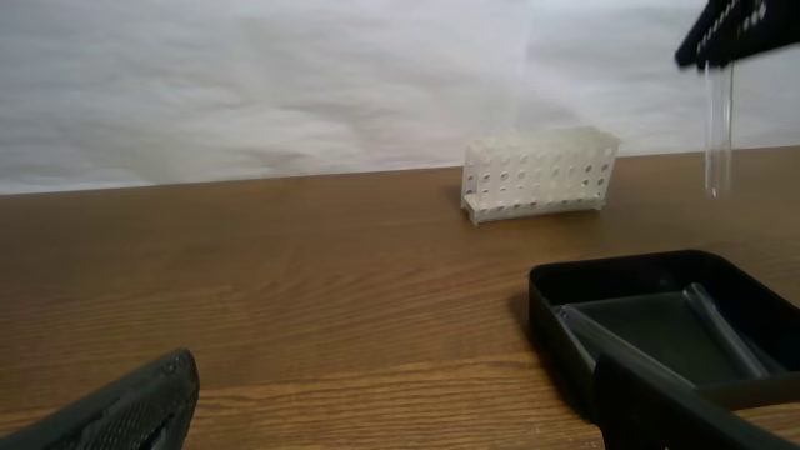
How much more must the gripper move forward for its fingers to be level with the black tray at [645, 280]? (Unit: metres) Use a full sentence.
In the gripper's forward direction, the gap from the tips to the black tray at [645, 280] measures 0.250 metres.
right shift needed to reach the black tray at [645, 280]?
Yes.
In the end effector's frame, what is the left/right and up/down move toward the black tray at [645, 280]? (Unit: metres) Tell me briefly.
It's 0.216 metres right and 0.135 metres down.
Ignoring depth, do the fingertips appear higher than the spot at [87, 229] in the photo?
No.
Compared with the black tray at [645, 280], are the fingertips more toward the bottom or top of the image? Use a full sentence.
The fingertips are closer to the bottom edge than the black tray at [645, 280].
